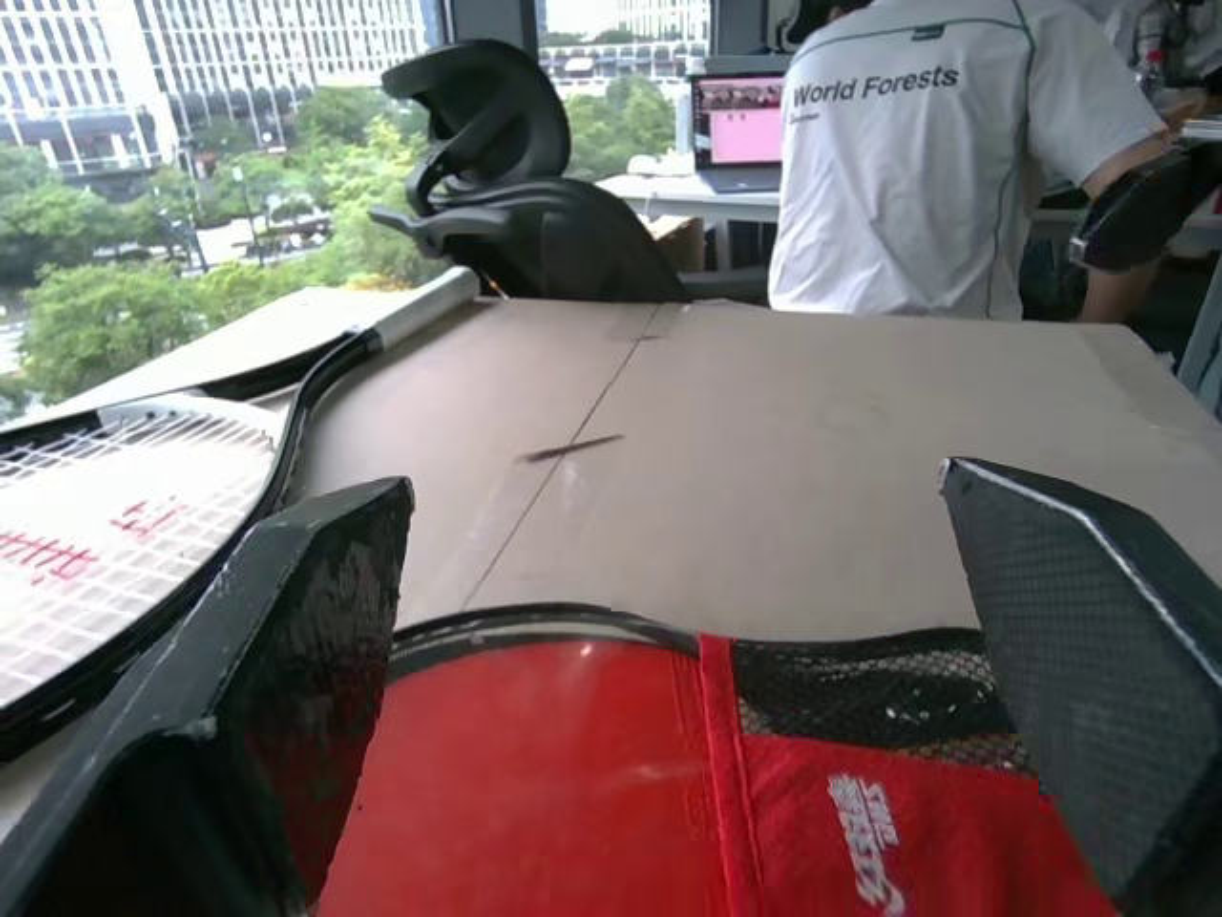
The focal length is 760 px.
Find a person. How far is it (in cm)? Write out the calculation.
Position in the image: (936, 151)
Edge pixels: (783, 150), (1143, 164)
Size in the image = √((1143 − 783)² + (164 − 150)²) = 360 px
Actual size ≈ 41.6 cm
Distance from the camera = focal length × actual size / size in the image = 760 × 41.6 / 360 = 87.8 cm
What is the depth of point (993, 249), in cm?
92.7
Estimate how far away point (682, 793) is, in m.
0.22
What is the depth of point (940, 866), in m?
0.19
